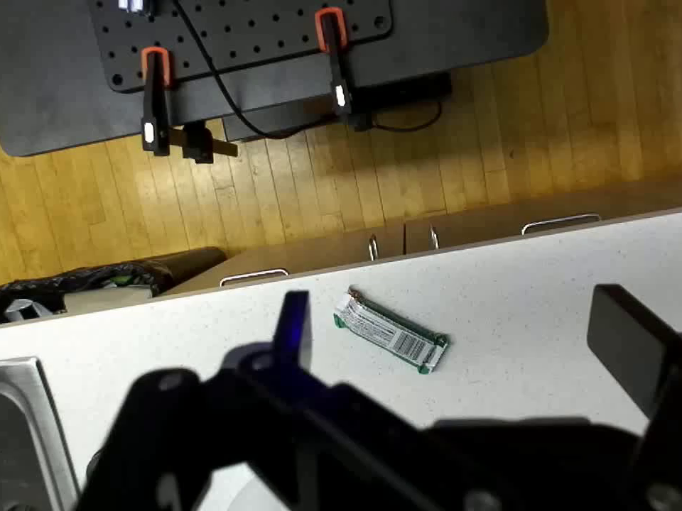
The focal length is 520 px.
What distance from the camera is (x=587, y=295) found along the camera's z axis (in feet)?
1.92

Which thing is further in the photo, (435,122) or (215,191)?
(215,191)

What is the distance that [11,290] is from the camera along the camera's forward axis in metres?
1.12

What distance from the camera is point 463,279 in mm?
599

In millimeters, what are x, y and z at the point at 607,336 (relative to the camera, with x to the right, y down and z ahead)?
(76, 23, 147)

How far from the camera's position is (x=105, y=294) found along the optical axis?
108.0 centimetres

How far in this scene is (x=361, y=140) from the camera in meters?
1.44

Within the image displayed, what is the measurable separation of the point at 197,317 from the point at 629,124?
123.8 centimetres

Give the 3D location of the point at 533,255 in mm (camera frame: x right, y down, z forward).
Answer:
(220, 0, 585)

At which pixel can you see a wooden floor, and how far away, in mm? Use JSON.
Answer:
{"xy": [640, 85], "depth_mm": 1323}

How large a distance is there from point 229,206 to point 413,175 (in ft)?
1.77

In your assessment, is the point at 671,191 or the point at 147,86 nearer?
the point at 147,86

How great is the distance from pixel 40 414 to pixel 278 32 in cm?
57.9

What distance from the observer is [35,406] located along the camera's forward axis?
0.70 meters

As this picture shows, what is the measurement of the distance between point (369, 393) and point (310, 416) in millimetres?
566

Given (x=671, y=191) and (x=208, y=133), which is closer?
(x=208, y=133)

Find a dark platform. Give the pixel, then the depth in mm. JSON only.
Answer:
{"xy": [51, 78], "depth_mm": 592}

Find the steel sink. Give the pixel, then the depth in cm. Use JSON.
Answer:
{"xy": [40, 418], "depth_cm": 70.3}

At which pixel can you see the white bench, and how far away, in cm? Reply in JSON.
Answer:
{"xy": [675, 256], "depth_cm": 56.9}

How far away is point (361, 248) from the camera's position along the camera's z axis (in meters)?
1.10

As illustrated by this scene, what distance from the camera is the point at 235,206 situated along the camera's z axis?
1.52 meters
